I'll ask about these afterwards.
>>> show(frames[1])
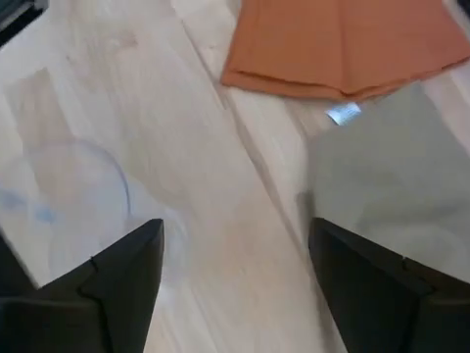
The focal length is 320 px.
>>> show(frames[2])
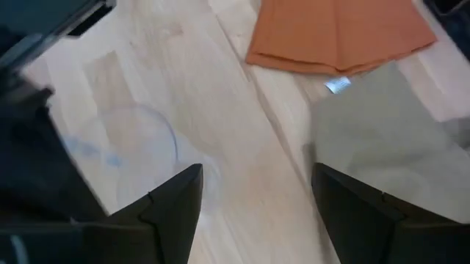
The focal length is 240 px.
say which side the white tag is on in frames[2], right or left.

right

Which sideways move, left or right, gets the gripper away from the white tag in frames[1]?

left

